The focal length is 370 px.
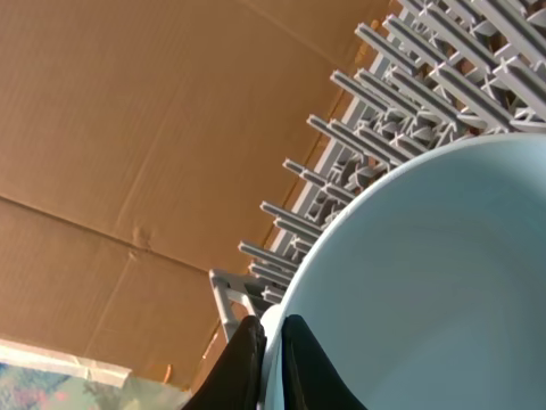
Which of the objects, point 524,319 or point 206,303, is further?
point 206,303

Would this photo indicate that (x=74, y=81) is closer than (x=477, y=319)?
No

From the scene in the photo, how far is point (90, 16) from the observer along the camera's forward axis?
0.440 meters

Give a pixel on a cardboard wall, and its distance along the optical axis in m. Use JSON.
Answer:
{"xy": [71, 137], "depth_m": 0.468}

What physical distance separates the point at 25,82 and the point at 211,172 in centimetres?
25.3

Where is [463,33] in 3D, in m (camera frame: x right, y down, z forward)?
(0.153, -0.138, 0.298)

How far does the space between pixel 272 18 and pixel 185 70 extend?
14.1 centimetres

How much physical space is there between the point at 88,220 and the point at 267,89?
313mm

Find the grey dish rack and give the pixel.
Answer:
(435, 68)

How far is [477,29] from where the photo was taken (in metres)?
0.319

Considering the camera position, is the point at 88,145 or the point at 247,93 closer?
the point at 88,145

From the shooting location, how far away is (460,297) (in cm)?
12.5

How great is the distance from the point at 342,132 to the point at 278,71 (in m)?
0.205

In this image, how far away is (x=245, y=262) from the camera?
1.952 ft

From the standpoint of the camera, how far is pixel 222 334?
0.591m

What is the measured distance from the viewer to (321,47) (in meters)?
0.547

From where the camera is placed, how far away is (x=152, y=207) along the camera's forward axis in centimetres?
52.6

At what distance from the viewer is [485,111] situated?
26.4 centimetres

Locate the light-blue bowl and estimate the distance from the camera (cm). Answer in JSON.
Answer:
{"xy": [469, 285], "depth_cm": 12.4}

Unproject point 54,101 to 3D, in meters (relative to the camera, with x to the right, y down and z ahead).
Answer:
(-0.273, -0.128, 0.452)
